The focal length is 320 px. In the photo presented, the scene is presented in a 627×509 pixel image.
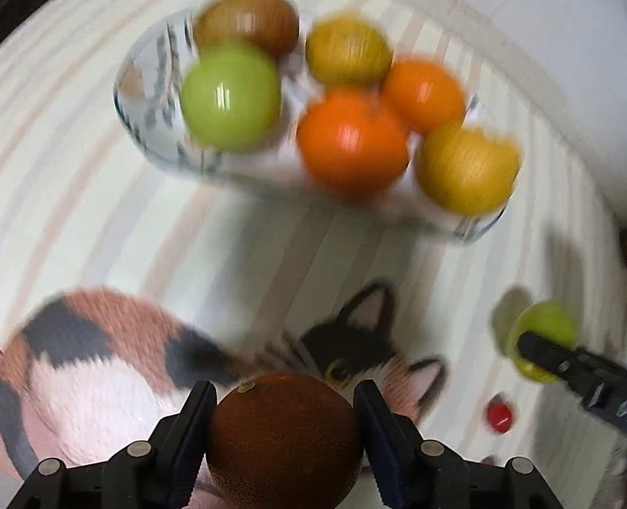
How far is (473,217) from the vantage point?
0.176m

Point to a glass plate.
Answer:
(148,100)

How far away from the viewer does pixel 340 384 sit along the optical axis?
6.92 inches

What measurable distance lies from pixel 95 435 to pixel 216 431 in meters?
0.112

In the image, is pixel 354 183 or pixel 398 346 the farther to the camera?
pixel 398 346

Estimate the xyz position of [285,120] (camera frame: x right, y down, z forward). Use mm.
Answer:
(-16, -86, 192)

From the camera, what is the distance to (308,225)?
7.45 inches

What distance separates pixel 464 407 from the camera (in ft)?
0.650

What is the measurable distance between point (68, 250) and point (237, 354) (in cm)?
11.9

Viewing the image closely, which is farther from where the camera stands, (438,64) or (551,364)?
(438,64)

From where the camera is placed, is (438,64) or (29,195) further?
(438,64)

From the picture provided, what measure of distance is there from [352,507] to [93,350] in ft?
0.621

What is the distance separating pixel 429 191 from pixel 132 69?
0.640 feet

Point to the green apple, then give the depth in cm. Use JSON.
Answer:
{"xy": [547, 322], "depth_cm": 16.1}

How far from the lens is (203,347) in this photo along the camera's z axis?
0.521 feet

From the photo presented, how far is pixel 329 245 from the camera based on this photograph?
0.191 metres

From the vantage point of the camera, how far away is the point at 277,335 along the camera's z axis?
0.563 ft

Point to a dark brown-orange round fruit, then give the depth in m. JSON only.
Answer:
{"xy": [284, 449], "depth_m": 0.076}

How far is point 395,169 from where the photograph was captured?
0.159 meters

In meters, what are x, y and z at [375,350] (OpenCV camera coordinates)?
(0.038, 0.057, 0.186)
